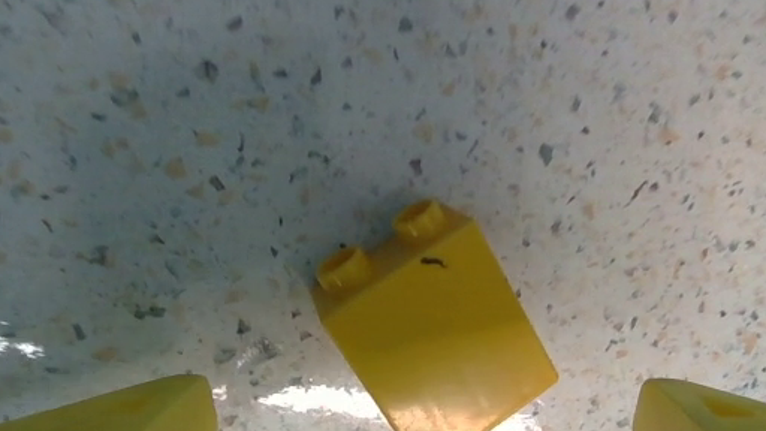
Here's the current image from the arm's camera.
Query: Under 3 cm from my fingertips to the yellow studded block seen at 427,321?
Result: yes
